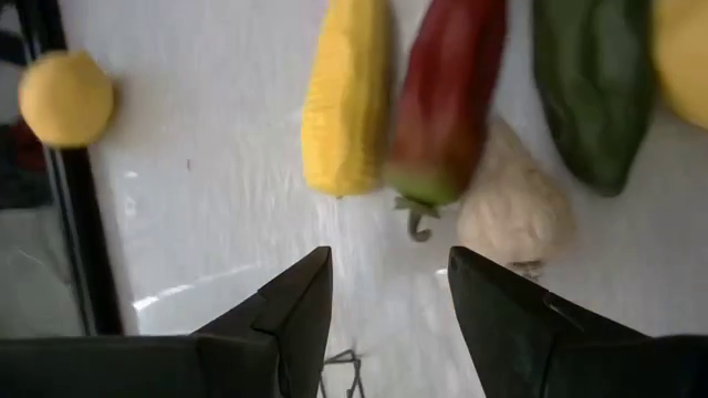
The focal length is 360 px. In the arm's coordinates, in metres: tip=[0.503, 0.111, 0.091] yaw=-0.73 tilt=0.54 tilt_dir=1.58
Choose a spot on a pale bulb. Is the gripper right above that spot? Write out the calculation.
Pale bulb: at (514, 210)
Where the gripper would land: (439, 244)
Error right in the picture ≈ 0.037 m
Error up in the picture ≈ 0.017 m
Picture right, in the arm's axes = (cos(yaw), sin(yaw)) = (cos(-0.73), sin(-0.73)) = (0.745, -0.667)
Picture up, in the arm's axes = (-sin(yaw), cos(yaw)) = (0.667, 0.745)
Move = error right × picture right + error up × picture up = 0.037 × (0.745, -0.667) + 0.017 × (0.667, 0.745) = (0.039, -0.012) m
New position = tip + move = (0.503, 0.111) + (0.039, -0.012) = (0.542, 0.099) m
Length of the move = √(0.039² + (-0.012)²) = 0.041 m
Lined up (within 0.02 m)? 0.041 ≥ 0.02, so no
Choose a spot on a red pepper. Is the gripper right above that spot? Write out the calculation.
Red pepper: at (449, 100)
Where the gripper would land: (439, 244)
Error right in the picture ≈ 0.013 m
Error up in the picture ≈ 0.064 m
Picture right, in the arm's axes = (cos(yaw), sin(yaw)) = (cos(-0.73), sin(-0.73)) = (0.745, -0.667)
Picture up, in the arm's axes = (-sin(yaw), cos(yaw)) = (0.667, 0.745)
Move = error right × picture right + error up × picture up = 0.013 × (0.745, -0.667) + 0.064 × (0.667, 0.745) = (0.052, 0.039) m
New position = tip + move = (0.503, 0.111) + (0.052, 0.039) = (0.555, 0.150) m
Length of the move = √(0.052² + 0.039²) = 0.065 m
Lined up (within 0.02 m)? 0.065 ≥ 0.02, so no
